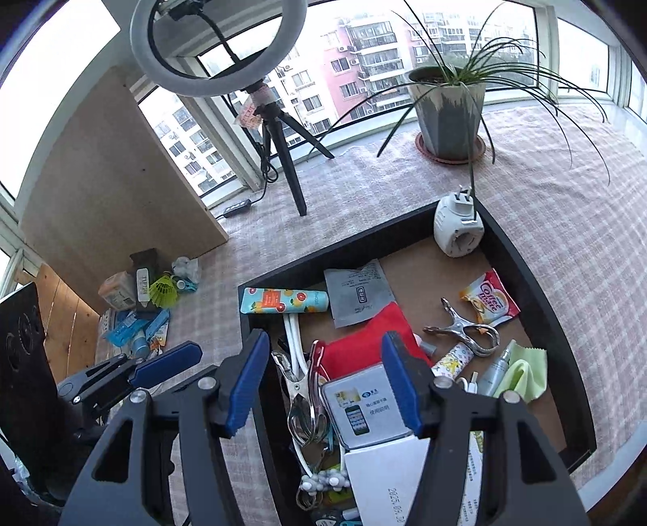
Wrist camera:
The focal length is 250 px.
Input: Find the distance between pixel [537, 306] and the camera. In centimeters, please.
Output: 17.5 centimeters.
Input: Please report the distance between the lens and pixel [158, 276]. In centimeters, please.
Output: 42.6 centimeters.
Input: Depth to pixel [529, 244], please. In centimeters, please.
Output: 24.2 centimeters.
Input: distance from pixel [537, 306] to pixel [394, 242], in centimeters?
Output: 18.4 centimeters.
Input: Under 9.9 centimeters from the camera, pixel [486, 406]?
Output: Yes.
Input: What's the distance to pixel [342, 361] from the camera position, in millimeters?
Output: 221 millimeters.
